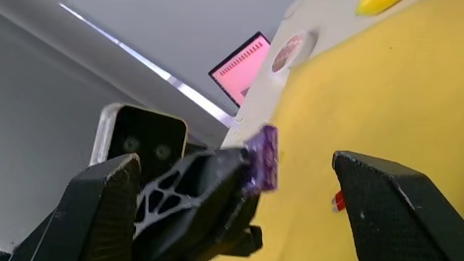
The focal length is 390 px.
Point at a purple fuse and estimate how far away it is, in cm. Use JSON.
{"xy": [260, 148], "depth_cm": 10.9}
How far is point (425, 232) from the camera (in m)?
0.063
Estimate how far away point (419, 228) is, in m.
0.065
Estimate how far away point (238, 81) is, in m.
1.218
